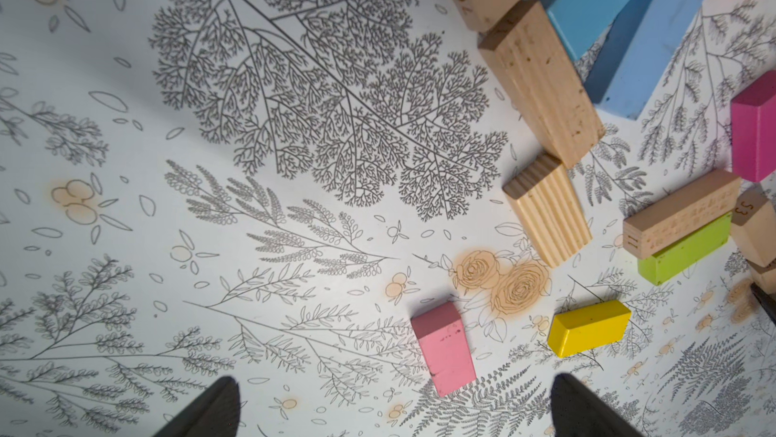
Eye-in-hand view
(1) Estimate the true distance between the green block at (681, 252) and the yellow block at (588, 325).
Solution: approximately 3.1 inches
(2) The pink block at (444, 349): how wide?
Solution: approximately 1.1 inches
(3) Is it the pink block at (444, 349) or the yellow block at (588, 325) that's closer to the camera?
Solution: the pink block
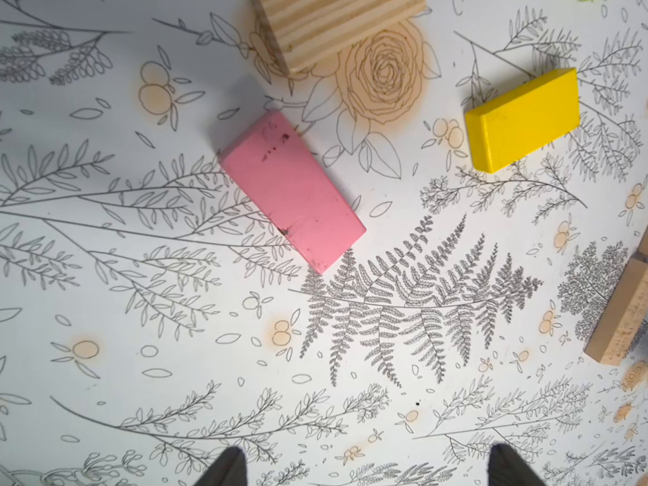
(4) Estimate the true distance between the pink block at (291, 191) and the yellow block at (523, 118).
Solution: approximately 4.6 inches
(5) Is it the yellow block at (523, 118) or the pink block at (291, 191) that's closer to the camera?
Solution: the pink block
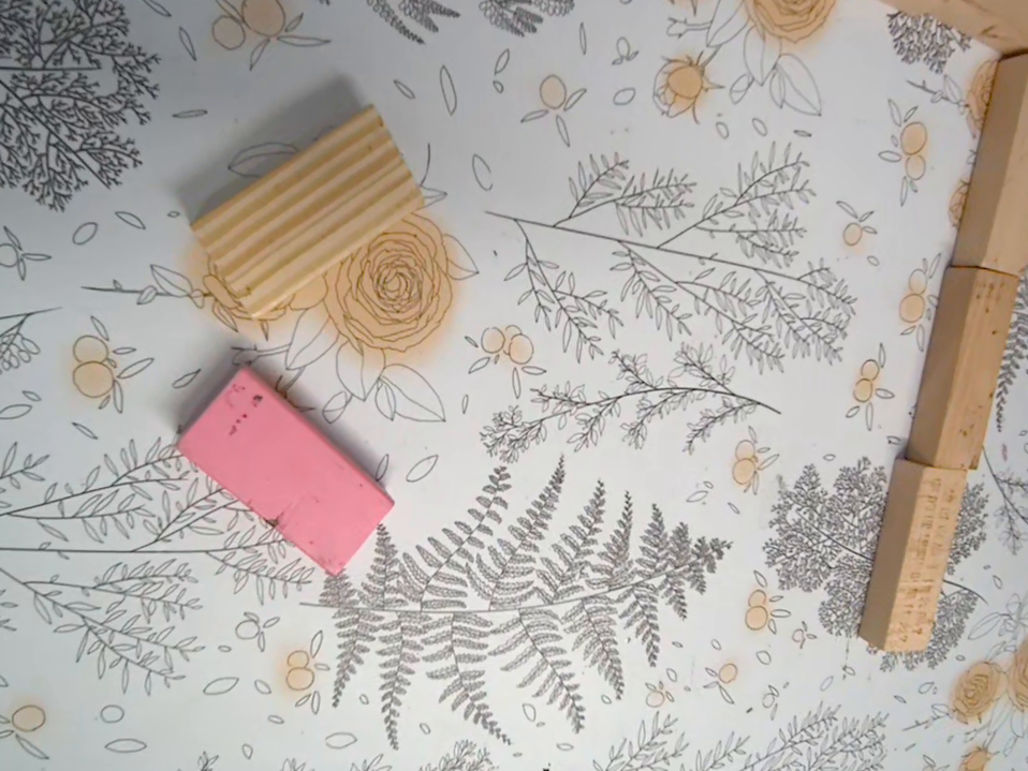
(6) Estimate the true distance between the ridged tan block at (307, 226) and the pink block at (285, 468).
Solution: approximately 2.6 inches
